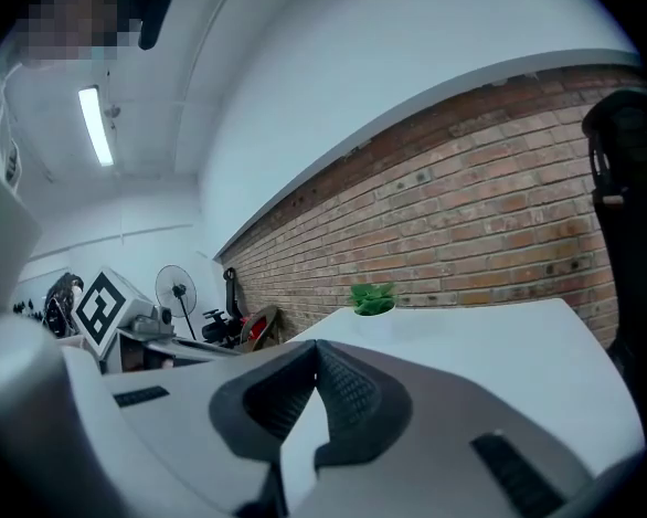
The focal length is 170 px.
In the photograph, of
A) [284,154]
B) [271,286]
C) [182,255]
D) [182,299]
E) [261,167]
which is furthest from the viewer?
[182,255]

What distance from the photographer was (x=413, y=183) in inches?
22.67

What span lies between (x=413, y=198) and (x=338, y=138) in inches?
15.26

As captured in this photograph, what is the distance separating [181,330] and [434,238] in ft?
10.783

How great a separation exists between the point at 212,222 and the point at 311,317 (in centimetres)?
209.9

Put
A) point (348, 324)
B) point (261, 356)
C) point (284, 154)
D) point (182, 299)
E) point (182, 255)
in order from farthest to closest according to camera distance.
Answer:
point (182, 255) → point (182, 299) → point (284, 154) → point (348, 324) → point (261, 356)

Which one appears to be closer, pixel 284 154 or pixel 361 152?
pixel 361 152

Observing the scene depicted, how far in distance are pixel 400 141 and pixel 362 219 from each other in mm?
372

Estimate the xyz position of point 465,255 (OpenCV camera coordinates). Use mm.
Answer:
(511, -12, 500)

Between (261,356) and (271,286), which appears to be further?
(271,286)

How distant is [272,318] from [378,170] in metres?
1.244

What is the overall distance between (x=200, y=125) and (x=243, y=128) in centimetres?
141.5

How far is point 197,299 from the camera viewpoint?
2367 millimetres

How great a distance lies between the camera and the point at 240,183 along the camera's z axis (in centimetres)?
129.5

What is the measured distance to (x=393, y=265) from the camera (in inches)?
27.57

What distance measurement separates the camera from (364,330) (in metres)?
0.411

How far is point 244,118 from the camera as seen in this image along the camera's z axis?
108.9cm

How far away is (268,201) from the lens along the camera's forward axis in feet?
3.397

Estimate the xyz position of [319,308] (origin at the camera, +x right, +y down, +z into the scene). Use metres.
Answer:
(-0.025, 0.335, 1.091)

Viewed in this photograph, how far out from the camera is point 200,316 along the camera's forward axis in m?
2.336

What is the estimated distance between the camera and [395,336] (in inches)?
16.52

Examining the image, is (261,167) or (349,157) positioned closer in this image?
(349,157)

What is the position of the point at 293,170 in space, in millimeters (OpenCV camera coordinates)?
(-159, -472, 816)
